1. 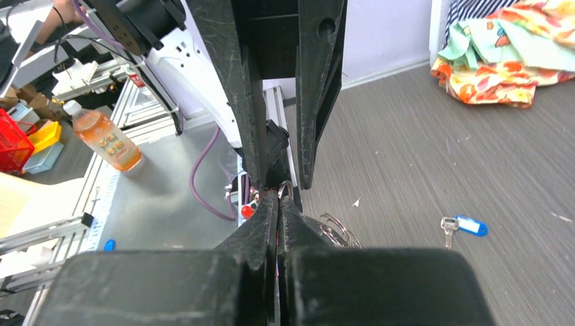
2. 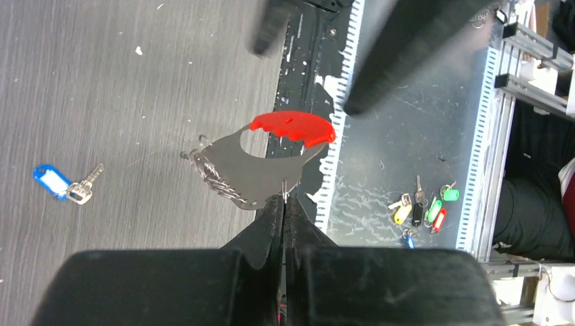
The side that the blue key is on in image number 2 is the left.
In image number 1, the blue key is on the right.
